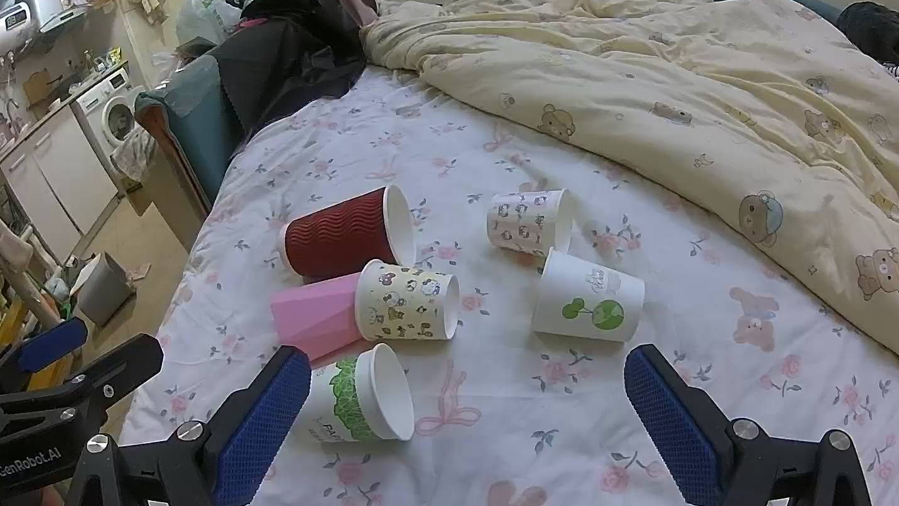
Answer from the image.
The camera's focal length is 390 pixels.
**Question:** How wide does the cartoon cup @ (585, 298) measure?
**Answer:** 2.2 inches.

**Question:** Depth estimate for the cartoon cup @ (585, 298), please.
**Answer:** 10.7 inches.

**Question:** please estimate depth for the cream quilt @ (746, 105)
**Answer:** 16.6 inches.

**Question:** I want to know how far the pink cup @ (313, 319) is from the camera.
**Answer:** 11.4 inches.

